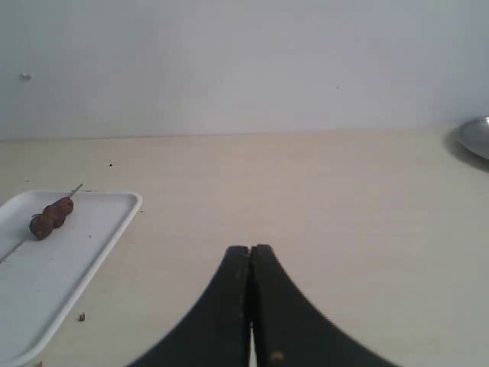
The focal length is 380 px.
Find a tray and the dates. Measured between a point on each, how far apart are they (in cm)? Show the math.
Tray: pixel (91, 245), depth ≈ 43.9 cm
Dates: pixel (51, 216), depth ≈ 45.9 cm
Offset in the image plane ≈ 6.4 cm
Depth offset = 45.9 - 43.9 = 2.0 cm
Distance = sqrt(offset in the image plane^2 + depth offset^2) = sqrt(6.4^2 + 2.0^2) = 6.7 cm
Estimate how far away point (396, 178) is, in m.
0.514
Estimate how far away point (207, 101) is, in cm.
66.3
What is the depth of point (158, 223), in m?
0.469
